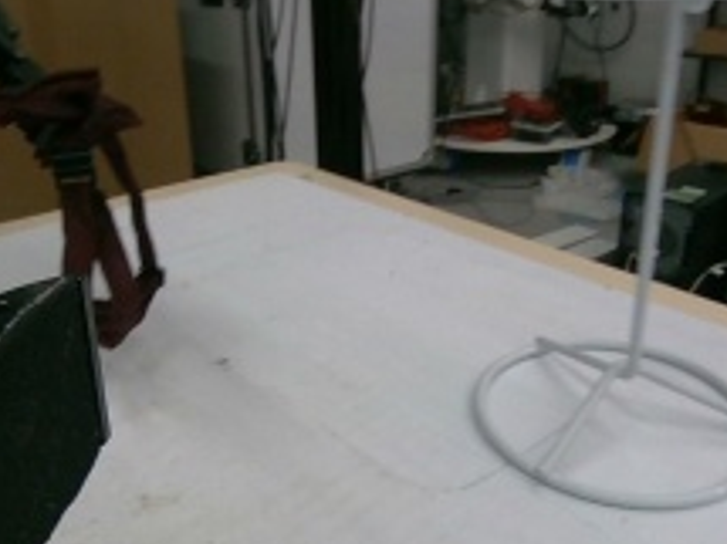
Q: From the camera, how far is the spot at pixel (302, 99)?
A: 2.17 m, roughly.
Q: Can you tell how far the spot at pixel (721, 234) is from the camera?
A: 1.69 m.
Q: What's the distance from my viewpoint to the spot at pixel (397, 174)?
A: The camera is 2.85 m from the spot at pixel (397, 174).
